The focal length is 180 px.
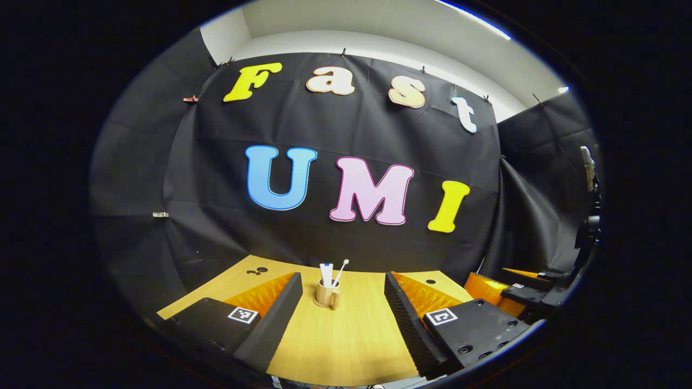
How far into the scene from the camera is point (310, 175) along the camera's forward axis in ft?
2.417

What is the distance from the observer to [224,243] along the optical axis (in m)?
0.694

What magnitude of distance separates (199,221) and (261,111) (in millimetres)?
691

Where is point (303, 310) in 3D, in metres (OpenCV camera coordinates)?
(-0.148, 0.437, 0.467)

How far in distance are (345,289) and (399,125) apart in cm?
89.2

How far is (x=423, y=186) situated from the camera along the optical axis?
0.778 metres

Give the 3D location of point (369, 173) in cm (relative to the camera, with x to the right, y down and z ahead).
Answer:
(10.2, -13.0, 75.4)

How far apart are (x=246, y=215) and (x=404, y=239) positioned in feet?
2.580

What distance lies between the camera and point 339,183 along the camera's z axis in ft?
2.464

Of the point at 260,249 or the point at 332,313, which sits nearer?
the point at 332,313

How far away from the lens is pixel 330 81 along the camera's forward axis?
2.288 feet

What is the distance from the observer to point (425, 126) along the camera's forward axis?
2.406 feet

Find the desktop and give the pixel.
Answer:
(346, 334)

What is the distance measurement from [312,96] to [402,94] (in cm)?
45.8

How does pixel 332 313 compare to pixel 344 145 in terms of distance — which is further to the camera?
pixel 344 145

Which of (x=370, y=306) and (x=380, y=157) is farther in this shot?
(x=380, y=157)

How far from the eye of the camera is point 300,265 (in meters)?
0.833

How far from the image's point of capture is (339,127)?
2.374 feet
